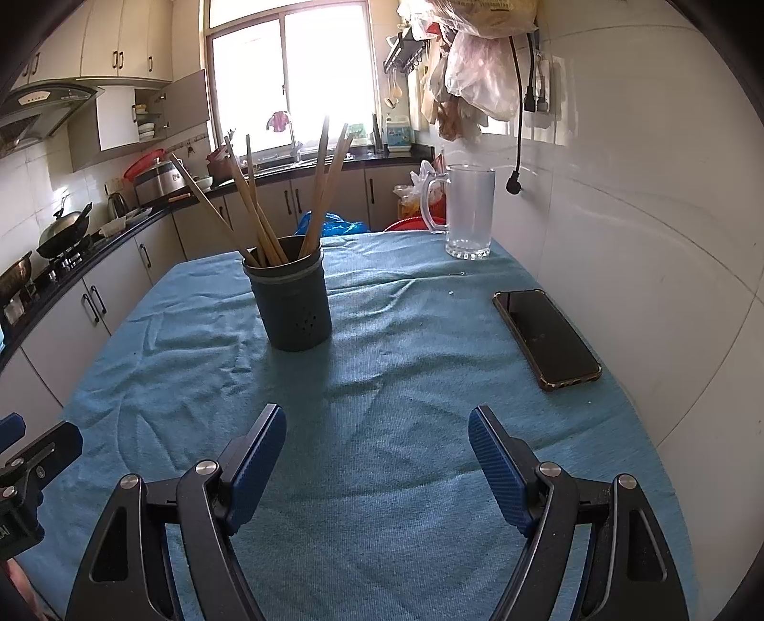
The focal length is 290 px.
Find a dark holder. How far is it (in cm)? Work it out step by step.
Pixel: (290, 294)
Edges: (258, 307), (325, 282)
Size in the image = sqrt((325 - 258)^2 + (307 - 282)^2) = 72 px
True size: about 7.3 cm
Depth = focal length * true size / size in the image = 290 * 7.3 / 72 = 29.4 cm
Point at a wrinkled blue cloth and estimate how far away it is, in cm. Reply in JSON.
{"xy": [377, 518], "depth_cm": 17.1}
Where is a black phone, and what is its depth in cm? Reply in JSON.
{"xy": [561, 361], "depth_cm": 25.9}
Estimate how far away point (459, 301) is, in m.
0.368
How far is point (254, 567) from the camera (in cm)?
13.6
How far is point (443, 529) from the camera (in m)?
0.160
